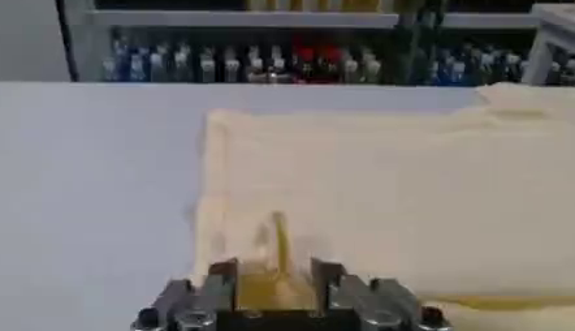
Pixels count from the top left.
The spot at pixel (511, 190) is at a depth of 36.4 centimetres.
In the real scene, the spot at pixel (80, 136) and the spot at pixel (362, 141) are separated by 27.1 centimetres, point to point.
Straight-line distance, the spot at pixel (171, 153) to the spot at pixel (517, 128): 35.6 centimetres.
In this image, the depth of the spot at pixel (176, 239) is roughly 28.3 centimetres.
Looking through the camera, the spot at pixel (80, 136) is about 39.4 centimetres away.
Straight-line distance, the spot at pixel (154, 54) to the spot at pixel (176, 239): 116.0 centimetres.
